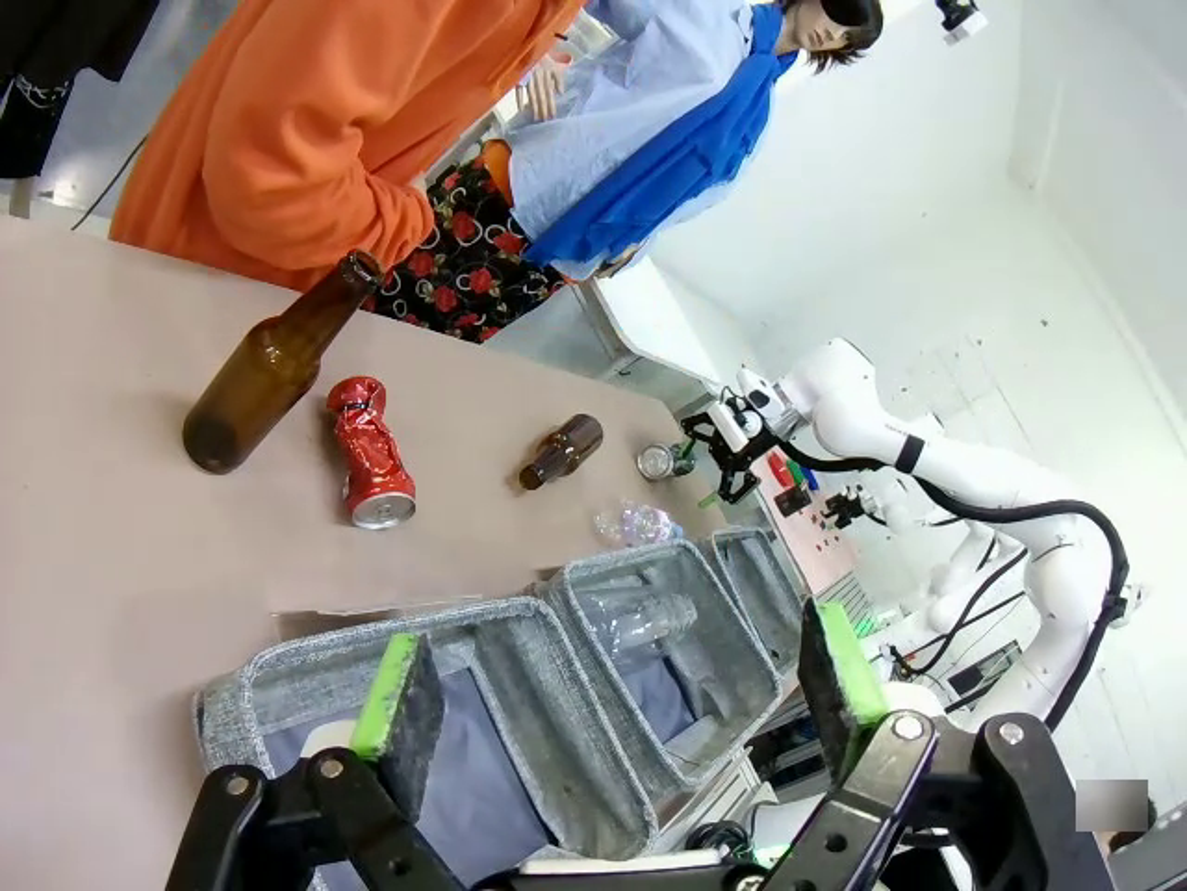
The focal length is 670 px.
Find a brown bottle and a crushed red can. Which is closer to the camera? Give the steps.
Brown bottle: at (273, 366), depth ≈ 36.5 cm
Crushed red can: at (381, 490), depth ≈ 48.8 cm
Comparison: 36.5 < 48.8
Closer to the camera: brown bottle
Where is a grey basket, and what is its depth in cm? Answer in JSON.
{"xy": [718, 659], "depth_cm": 77.1}
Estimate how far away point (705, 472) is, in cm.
128.6
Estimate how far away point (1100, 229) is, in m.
2.434
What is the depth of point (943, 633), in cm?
187.7
